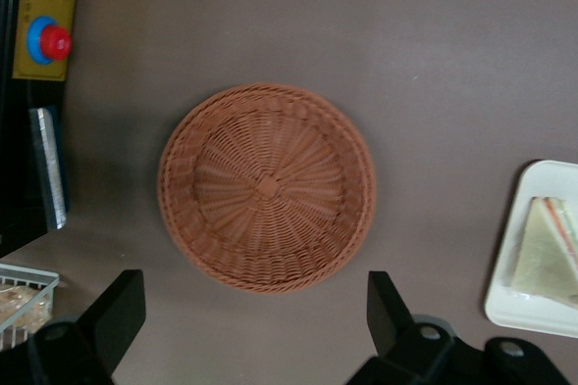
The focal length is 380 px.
Euclidean distance to the basket at (266, 188) from fingertips	39 centimetres
